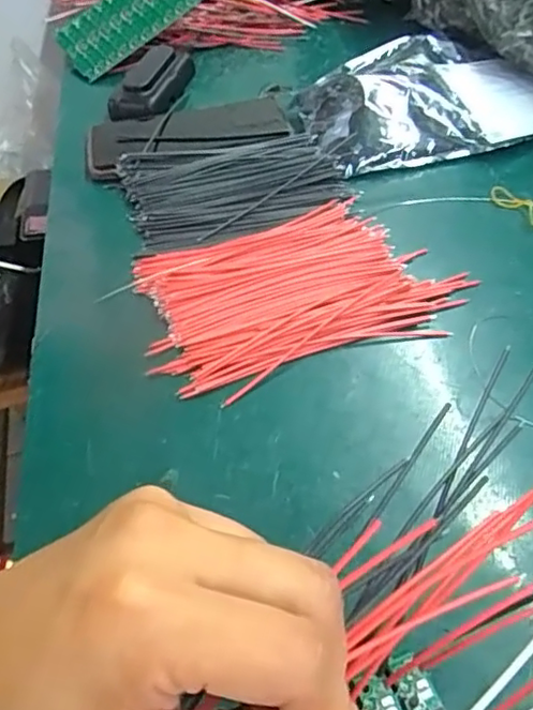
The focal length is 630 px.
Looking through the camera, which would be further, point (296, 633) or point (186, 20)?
point (186, 20)

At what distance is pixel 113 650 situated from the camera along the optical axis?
144 mm

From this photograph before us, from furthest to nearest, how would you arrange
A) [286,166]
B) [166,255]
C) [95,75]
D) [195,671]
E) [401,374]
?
[95,75]
[286,166]
[166,255]
[401,374]
[195,671]

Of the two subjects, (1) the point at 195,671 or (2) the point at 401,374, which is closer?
(1) the point at 195,671

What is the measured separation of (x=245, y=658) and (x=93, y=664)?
3.3cm

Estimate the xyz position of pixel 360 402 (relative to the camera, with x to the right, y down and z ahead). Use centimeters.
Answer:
(5.1, 2.5, 34.2)

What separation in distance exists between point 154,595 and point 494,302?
29.6 cm

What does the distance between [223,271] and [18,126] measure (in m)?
1.047

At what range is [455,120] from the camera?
46.6cm

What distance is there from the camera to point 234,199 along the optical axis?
452mm

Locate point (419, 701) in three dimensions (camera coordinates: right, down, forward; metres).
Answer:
(0.054, 0.121, 0.229)

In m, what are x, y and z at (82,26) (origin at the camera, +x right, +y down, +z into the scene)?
(-0.187, -0.334, 0.625)

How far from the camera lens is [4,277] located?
27.19 inches

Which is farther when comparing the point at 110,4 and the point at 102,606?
the point at 110,4

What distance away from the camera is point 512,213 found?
16.78 inches

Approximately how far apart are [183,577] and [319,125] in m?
0.415

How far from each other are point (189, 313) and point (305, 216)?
0.113m

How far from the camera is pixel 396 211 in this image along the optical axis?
44.0cm

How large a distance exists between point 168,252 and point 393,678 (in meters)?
0.286

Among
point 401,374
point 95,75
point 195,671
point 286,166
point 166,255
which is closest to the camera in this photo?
point 195,671

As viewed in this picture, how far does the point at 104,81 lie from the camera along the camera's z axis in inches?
23.64

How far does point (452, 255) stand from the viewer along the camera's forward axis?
15.85 inches

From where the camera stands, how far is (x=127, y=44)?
1.977 feet
